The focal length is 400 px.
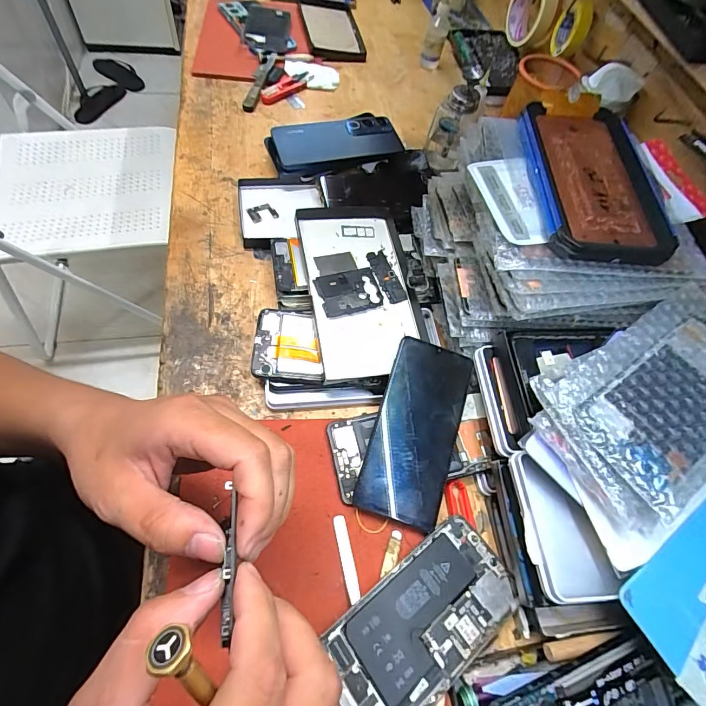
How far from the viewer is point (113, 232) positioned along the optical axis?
0.765 meters

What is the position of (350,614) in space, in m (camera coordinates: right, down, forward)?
(-0.003, 0.191, 0.302)

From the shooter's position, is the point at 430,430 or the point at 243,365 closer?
the point at 430,430

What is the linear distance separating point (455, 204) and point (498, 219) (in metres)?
0.085

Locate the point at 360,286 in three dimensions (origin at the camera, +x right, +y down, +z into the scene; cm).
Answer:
(0.7, -7.2, 41.6)

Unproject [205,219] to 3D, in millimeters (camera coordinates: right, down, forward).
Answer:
(-177, -161, 463)

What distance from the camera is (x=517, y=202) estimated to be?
0.333 meters

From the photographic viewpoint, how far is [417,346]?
1.231ft

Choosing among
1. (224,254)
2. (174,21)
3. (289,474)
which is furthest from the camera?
(174,21)

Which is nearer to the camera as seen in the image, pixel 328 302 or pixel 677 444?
pixel 677 444

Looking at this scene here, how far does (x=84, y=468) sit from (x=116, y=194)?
82.1cm

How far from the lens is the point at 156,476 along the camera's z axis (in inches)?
8.00

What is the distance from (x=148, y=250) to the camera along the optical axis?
1.175 meters

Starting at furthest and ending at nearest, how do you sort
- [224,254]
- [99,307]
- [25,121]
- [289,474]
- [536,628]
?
1. [99,307]
2. [25,121]
3. [224,254]
4. [536,628]
5. [289,474]

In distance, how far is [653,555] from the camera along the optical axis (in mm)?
280

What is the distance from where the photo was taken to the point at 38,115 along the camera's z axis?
0.807 meters

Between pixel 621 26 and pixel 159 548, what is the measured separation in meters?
0.692

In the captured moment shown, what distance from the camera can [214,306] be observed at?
414mm

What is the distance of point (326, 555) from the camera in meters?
0.327

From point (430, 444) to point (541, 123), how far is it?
0.988ft

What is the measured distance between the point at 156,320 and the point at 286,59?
2.078 feet

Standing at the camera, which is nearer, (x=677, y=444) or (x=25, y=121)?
(x=677, y=444)

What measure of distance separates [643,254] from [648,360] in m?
0.081
